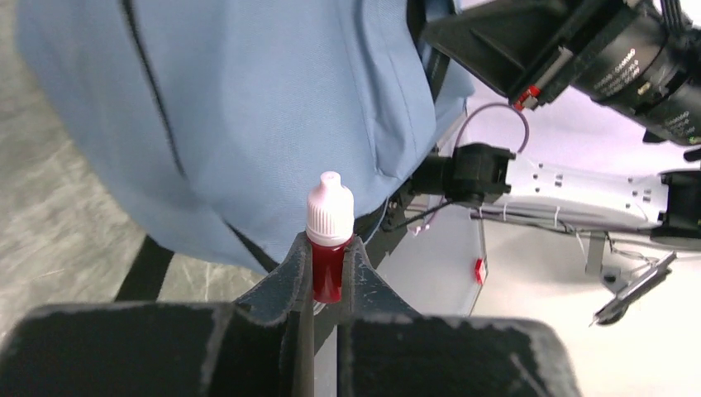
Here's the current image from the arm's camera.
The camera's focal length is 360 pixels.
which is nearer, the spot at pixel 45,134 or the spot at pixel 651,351 The spot at pixel 45,134.
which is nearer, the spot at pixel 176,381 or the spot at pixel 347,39 The spot at pixel 176,381.
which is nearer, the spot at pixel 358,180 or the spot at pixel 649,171 The spot at pixel 358,180.
